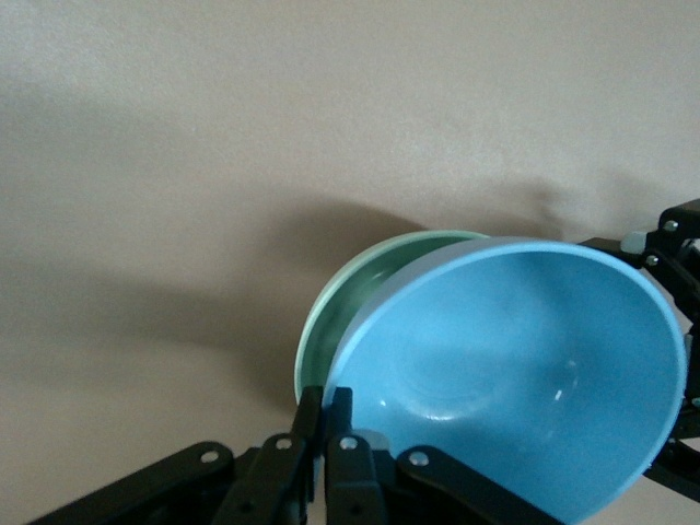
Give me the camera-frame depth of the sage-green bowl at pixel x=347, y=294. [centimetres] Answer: 20.9 cm
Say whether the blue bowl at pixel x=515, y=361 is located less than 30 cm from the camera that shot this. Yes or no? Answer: yes
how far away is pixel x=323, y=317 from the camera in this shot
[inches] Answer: 8.2 in
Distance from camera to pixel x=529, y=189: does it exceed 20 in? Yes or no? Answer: no
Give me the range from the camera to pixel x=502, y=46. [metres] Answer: 0.220 m
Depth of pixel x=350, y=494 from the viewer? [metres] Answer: 0.090 m
